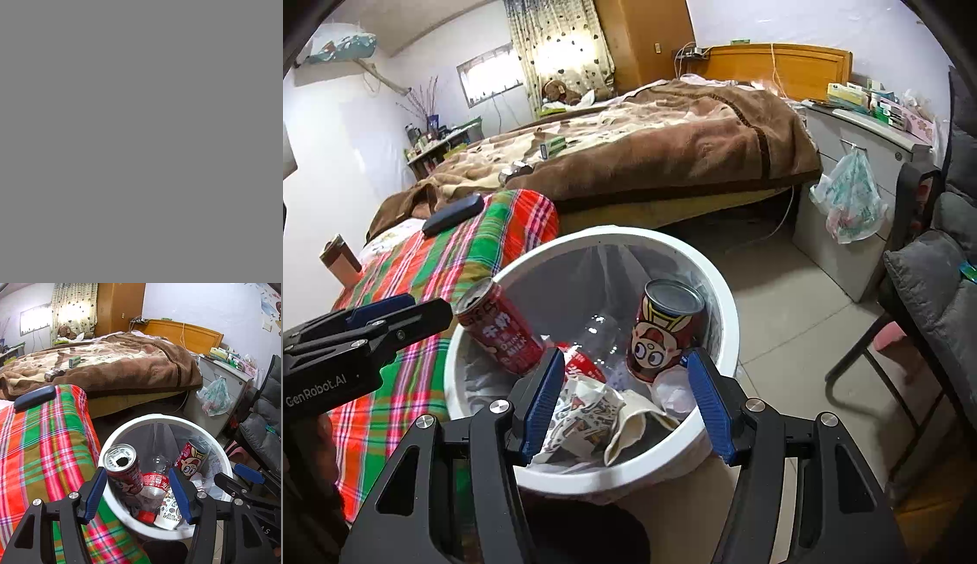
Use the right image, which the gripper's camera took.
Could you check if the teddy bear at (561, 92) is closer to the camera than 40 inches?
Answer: No
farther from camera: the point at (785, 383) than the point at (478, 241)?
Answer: Yes
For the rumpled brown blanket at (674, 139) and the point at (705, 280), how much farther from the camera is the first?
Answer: 17.3 inches
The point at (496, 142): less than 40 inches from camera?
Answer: No
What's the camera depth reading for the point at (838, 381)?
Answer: 20.5 inches
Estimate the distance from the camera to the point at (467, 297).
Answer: 8.4 inches
